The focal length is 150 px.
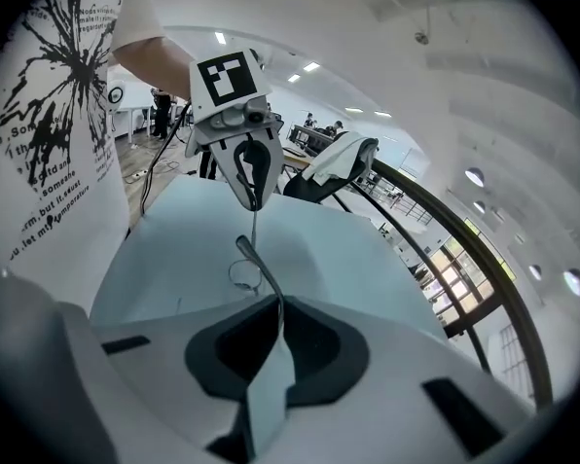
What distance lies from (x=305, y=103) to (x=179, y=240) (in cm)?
659.4

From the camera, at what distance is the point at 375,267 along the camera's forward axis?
1.360 ft

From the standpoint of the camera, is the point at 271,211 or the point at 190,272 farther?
the point at 271,211

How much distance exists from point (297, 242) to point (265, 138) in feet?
0.81

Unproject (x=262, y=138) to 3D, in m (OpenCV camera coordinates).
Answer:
(-0.037, -0.126, 0.176)

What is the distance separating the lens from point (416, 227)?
4.60m

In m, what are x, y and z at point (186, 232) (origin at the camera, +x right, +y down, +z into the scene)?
(-0.209, 0.002, 0.261)

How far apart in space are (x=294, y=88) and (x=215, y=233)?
21.478 feet

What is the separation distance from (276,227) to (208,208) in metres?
0.18

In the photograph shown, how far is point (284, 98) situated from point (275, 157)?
6.37 m

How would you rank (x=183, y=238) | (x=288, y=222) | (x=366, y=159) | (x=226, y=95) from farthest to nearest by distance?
(x=366, y=159) > (x=288, y=222) > (x=183, y=238) > (x=226, y=95)

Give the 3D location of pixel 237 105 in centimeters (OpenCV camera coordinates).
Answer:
(-6.1, -15.0, 13.5)

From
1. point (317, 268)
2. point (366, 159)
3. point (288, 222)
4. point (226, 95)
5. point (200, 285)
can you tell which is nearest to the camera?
point (226, 95)

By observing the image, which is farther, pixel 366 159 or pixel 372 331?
pixel 366 159

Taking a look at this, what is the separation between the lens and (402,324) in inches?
11.18

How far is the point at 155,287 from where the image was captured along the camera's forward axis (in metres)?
0.17

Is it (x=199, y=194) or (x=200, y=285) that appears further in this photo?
(x=199, y=194)

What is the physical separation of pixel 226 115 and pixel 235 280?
0.800 ft

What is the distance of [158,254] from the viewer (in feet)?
0.67

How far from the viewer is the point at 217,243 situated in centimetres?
27.4

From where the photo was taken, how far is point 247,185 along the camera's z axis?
0.19 metres

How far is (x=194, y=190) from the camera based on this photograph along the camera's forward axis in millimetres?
358

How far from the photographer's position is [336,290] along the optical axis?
29.9 centimetres
